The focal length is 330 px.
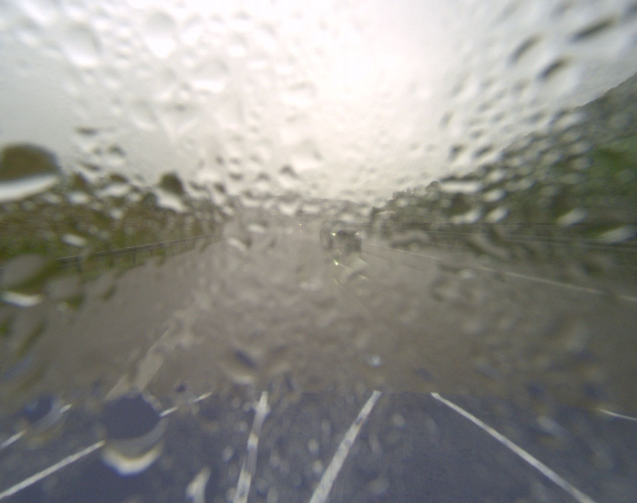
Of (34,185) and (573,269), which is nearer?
(573,269)

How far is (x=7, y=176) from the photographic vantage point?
20.8 meters

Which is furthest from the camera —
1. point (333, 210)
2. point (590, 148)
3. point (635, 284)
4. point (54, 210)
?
point (590, 148)

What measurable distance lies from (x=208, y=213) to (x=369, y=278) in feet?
180

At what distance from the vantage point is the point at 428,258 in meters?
14.7

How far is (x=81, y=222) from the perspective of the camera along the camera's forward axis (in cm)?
1837

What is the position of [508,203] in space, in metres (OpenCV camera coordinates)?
(27.10, -7.41, 53.67)

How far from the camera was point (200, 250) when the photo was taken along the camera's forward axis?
20373 mm

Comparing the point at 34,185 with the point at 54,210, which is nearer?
the point at 54,210

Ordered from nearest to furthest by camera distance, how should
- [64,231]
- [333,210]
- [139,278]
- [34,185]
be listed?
[333,210], [139,278], [64,231], [34,185]

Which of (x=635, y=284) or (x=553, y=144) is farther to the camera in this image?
(x=553, y=144)

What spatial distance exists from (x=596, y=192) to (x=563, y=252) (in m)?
32.1

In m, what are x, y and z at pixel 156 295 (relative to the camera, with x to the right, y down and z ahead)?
(-3.94, 1.06, 7.50)

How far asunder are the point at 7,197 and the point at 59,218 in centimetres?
282

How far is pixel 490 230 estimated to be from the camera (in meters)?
17.0

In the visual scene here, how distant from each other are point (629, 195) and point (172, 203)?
4910cm

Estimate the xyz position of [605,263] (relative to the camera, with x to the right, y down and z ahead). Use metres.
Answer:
(8.44, 0.28, 11.61)

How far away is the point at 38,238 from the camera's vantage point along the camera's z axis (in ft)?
43.0

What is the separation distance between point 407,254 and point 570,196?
121 ft

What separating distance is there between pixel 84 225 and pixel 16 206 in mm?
3576

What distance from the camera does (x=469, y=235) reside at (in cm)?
1842

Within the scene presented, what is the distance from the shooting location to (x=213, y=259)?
48.9 ft

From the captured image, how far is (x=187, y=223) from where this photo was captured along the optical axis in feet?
131
